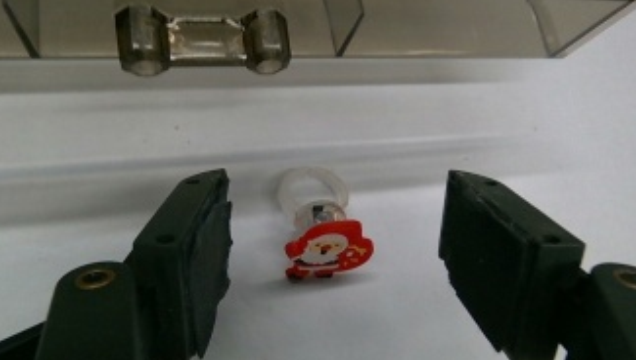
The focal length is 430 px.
[request] I'd like to know which is nearer the camera: point (22, 36) or point (202, 159).
[reply] Pretty sure it's point (22, 36).
[request] Which of the smoky drawer box located at (284, 14) and point (6, 351) is at the greater distance from the camera?
[reply] the smoky drawer box located at (284, 14)
[request] Check whether the distance from the camera to point (325, 108) is below 200 mm. Reply YES or NO.
[reply] YES
